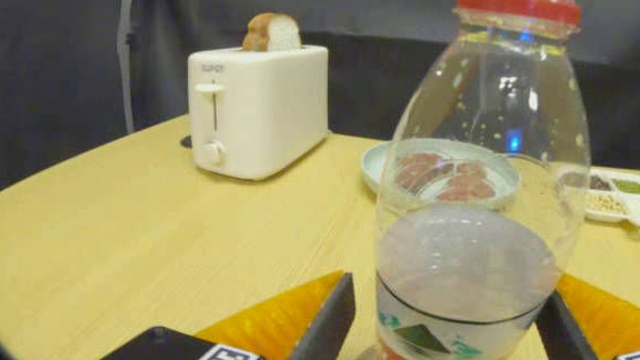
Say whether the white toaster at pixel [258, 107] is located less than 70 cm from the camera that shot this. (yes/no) Yes
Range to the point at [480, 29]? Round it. Approximately 8 cm
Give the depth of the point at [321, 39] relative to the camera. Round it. Approximately 61 cm
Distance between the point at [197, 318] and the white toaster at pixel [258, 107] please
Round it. Approximately 28 cm
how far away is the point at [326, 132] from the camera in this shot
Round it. Approximately 58 cm
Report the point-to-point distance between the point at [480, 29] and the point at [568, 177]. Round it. Approximately 5 cm
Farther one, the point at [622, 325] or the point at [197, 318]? The point at [197, 318]
